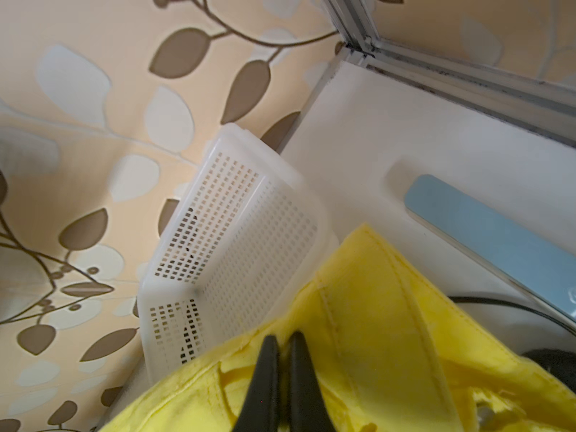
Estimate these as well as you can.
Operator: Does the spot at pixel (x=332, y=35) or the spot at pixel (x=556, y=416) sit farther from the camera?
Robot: spot at pixel (x=332, y=35)
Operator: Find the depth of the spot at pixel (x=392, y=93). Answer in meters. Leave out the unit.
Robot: 0.311
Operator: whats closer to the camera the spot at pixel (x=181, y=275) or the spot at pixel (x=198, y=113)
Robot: spot at pixel (x=198, y=113)
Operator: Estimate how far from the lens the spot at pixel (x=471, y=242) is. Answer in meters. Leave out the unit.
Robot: 0.186
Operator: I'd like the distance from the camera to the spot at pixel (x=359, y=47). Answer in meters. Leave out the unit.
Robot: 0.386
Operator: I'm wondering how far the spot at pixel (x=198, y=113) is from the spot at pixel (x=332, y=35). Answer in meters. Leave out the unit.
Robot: 0.241
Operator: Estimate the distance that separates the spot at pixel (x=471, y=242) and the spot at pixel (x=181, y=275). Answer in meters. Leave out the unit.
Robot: 0.449
